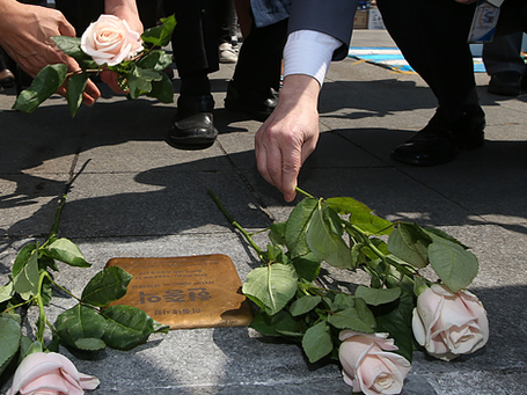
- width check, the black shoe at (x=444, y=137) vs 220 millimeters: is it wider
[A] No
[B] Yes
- [A]
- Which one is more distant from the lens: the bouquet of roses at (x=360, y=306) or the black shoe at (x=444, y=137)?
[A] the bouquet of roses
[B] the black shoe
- [B]
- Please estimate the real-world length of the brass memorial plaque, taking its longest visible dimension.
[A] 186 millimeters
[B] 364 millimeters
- [A]
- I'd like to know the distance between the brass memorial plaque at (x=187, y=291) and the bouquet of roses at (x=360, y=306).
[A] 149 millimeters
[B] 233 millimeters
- [B]
